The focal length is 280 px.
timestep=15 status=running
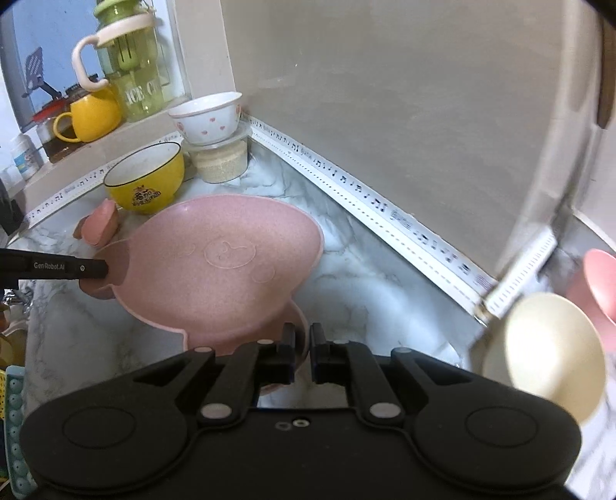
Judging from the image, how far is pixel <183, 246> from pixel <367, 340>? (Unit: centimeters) 17.7 cm
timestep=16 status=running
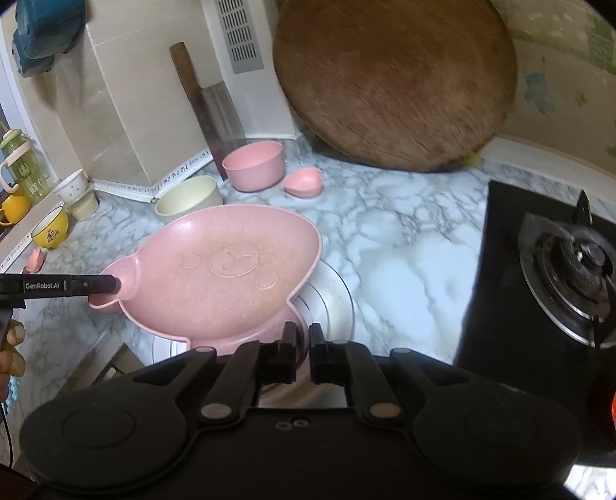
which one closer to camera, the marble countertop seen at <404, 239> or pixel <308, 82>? The marble countertop seen at <404, 239>
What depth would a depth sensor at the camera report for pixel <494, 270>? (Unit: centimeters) 27.1 cm
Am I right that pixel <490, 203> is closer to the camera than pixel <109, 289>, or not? No
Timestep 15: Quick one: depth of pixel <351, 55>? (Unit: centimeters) 17.5 cm
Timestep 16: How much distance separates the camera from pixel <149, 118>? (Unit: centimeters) 39.1 cm
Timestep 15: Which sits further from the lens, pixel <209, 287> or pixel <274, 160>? Pixel <274, 160>
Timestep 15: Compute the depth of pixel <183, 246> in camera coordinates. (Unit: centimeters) 23.9 cm
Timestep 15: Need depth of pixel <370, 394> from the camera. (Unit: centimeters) 6.3 cm
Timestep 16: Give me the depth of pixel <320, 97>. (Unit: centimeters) 41.1 cm
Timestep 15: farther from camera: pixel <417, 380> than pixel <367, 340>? No
